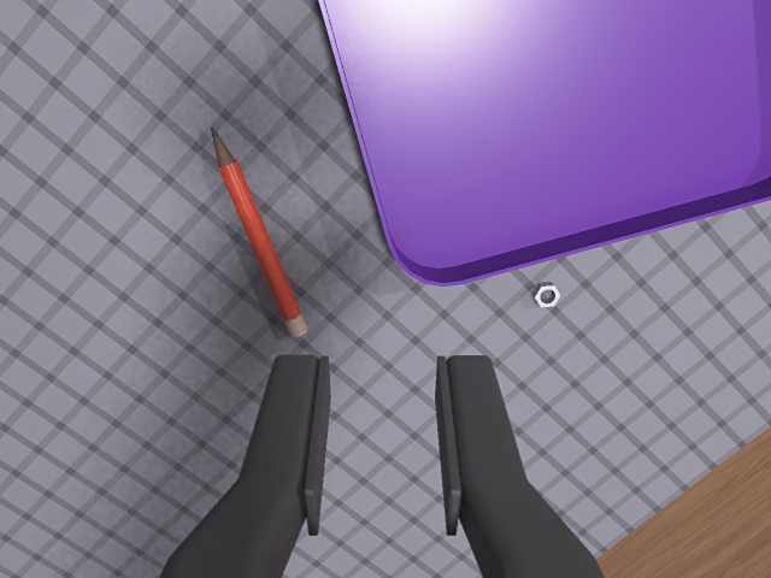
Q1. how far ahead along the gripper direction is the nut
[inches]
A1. 8.5

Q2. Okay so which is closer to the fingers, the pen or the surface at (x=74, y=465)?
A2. pen

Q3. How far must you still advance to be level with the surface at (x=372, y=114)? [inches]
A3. 9.3

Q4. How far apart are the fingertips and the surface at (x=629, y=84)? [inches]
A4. 10.9

